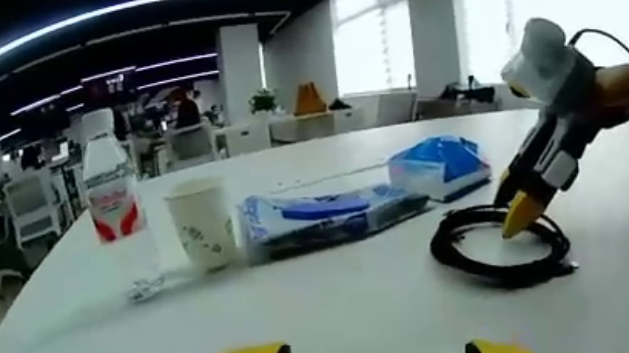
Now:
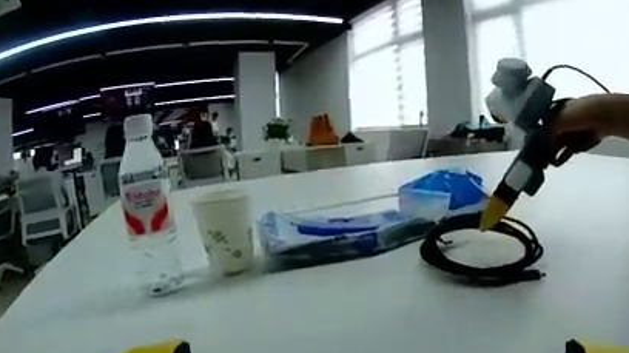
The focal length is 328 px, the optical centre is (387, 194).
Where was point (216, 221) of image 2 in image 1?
[190, 216]
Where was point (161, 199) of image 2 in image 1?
[128, 200]
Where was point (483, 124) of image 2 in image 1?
[472, 84]
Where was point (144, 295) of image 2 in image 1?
[126, 302]
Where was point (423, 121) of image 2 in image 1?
[411, 83]
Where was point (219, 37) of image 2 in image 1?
[198, 14]
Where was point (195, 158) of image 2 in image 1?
[182, 137]
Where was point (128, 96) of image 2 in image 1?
[110, 83]
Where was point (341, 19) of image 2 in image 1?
out of view
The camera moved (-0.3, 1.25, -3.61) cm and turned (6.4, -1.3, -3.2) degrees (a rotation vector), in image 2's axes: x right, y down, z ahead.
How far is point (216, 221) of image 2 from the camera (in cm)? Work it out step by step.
Same point in image 1: (190, 216)
Lens distortion: too large to triangulate
Depth by eye: about 30.2 cm
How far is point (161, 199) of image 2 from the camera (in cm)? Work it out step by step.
Same point in image 1: (128, 200)
Lens distortion: too large to triangulate
Depth by eye: about 25.8 cm
